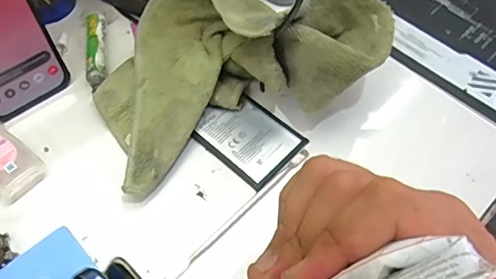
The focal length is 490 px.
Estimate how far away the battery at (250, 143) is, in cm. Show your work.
Endpoints: (208, 106), (283, 167)
Real size ≈ 8.5 cm
Apparent size = √((283 − 208)² + (167 − 106)²) = 97 px
Distance = focal length × real size / apparent size = 490 × 8.5 / 97 = 42.9 cm
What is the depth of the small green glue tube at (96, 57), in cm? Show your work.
Endpoints: (95, 13), (94, 91)
Real size ≈ 7.5 cm
Apparent size = √((95 − 94)² + (91 − 13)²) = 78 px
Distance = focal length × real size / apparent size = 490 × 7.5 / 78 = 47.1 cm
